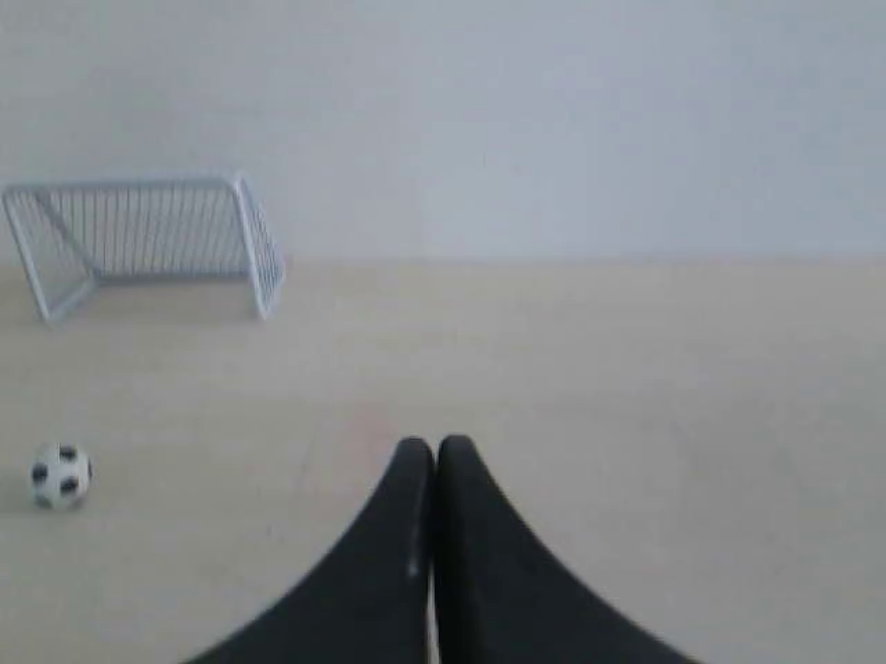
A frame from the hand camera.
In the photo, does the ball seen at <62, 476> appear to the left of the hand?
yes
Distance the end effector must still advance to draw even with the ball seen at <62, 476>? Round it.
25 cm
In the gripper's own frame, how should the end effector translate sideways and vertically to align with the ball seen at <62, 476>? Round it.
left 22 cm, down 17 cm
